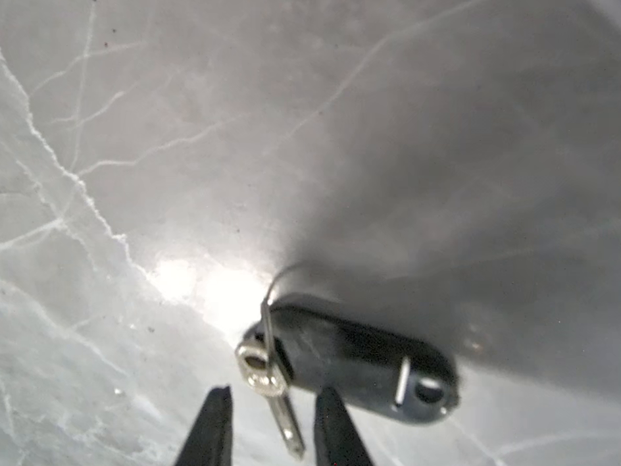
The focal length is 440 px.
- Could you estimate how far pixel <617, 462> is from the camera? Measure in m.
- It's about 0.112 metres away.
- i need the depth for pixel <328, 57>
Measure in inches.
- It's about 3.5 inches away.
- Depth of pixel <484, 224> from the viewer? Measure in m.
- About 0.097 metres from the camera.
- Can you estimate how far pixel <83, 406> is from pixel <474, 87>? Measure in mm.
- Around 148 millimetres, point to point.
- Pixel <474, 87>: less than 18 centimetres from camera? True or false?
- True
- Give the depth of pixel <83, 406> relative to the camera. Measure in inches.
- Looks like 5.9 inches.
